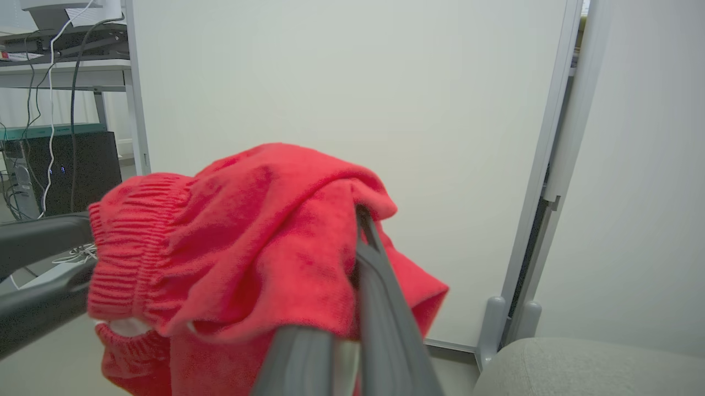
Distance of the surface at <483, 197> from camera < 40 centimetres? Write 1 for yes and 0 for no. 0
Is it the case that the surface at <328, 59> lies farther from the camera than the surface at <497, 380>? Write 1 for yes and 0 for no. 1
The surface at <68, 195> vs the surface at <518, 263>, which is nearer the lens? the surface at <518, 263>
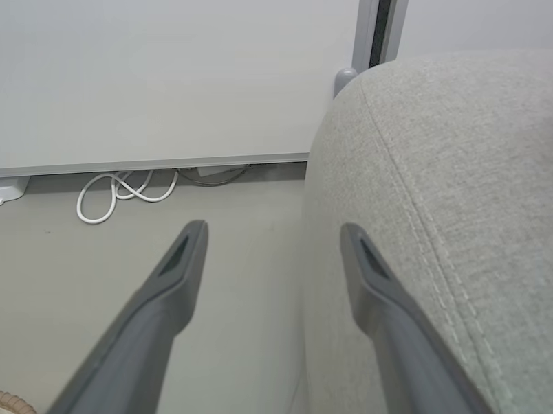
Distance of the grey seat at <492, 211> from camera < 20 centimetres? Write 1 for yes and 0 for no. 1
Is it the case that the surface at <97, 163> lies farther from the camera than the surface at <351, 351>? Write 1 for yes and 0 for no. 1
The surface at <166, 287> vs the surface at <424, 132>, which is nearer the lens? the surface at <166, 287>
